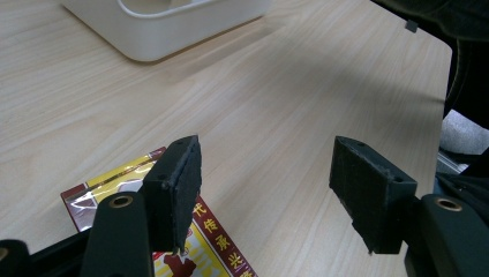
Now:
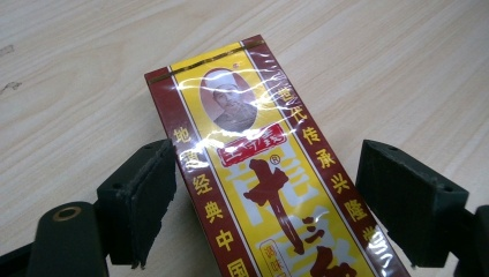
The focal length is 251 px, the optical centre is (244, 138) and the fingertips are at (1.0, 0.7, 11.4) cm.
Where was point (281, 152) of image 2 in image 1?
[189, 244]
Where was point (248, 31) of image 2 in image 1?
[155, 136]
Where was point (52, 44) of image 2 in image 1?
out of view
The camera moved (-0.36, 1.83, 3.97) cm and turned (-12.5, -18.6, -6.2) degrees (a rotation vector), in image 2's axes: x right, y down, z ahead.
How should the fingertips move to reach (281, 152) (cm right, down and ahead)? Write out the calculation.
Same point in image 1: (189, 244)
Lens distortion: small
Without the rotation = (189, 244) rotated by (12.5, 18.6, 6.2) degrees = (265, 181)
Parallax in y = 181 - 152 = 29 px
Pixels from centre = 181 - 138 = 43 px
Depth = (focal length * move down - pixels from centre * move ahead) / parallax = (251 * 1.83 - 43 * 3.97) / 29 = (459.33 - 170.71) / 29 = 288.62 / 29 = 10.0 cm
Right of the camera = (x - centre x) * depth / focal length = (281 - 244) * 10.0 / 251 = 1.5 cm
Down from the camera = (y - centre y) * depth / focal length = (152 - 138) * 10.0 / 251 = 0.6 cm
From the fingertips = (right, down, depth) - fingertips = (1.5, 0.6, 10.0) - (1.0, 0.7, 11.4) = (0.5, -0.1, -1.4) cm
Between the fingers? yes
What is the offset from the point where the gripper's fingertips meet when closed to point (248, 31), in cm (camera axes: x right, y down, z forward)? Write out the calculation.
Same point in image 1: (155, 136)
Lens distortion: small
Without the rotation = (155, 136) rotated by (12.5, 18.6, 6.2) degrees = (243, 77)
Parallax in y = 77 - 31 = 46 px
Pixels from centre = 77 - 138 = -61 px
Depth = (focal length * move down - pixels from centre * move ahead) / parallax = (251 * 1.83 - (-61) * 3.97) / 46 = (459.33 - (-242.17)) / 46 = 701.5 / 46 = 15.2 cm
Right of the camera = (x - centre x) * depth / focal length = (248 - 244) * 15.2 / 251 = 0.2 cm
Down from the camera = (y - centre y) * depth / focal length = (31 - 138) * 15.2 / 251 = -6.5 cm
From the fingertips = (right, down, depth) - fingertips = (0.2, -6.5, 15.2) - (1.0, 0.7, 11.4) = (-0.8, -7.2, 3.8) cm
Between the fingers? no
